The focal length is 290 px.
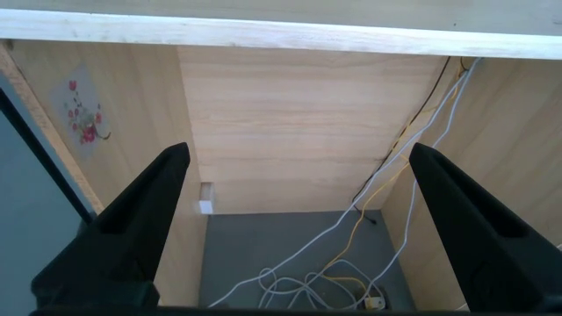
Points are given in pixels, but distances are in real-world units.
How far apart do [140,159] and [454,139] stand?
2.630 feet

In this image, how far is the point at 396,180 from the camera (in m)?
1.107

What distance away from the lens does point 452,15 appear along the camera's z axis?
0.751 feet

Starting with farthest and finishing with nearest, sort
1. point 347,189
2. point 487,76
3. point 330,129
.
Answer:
point 347,189, point 330,129, point 487,76

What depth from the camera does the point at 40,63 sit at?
0.250 meters

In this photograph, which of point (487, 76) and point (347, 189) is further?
point (347, 189)

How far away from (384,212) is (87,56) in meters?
1.152

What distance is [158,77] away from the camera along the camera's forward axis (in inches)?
21.42

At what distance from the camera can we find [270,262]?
107.9 cm

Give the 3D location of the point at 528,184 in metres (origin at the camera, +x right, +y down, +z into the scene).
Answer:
(0.541, 0.034, 0.628)

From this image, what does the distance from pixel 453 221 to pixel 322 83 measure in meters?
0.727

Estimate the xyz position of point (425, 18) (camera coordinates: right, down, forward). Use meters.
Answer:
(0.114, -0.116, 0.222)

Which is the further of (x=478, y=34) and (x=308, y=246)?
(x=308, y=246)

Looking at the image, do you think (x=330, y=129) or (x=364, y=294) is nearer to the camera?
(x=330, y=129)

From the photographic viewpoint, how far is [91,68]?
0.325 m

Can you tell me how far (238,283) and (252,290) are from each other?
55 millimetres

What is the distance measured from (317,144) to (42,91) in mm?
765

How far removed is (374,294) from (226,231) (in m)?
0.590

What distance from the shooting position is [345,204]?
121.0 centimetres

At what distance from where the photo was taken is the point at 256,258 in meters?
1.082

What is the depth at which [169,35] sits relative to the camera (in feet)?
0.666

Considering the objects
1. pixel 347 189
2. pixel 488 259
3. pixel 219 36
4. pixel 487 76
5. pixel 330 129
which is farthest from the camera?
pixel 347 189

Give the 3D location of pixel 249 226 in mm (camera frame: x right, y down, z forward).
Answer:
(-113, 229, 1152)
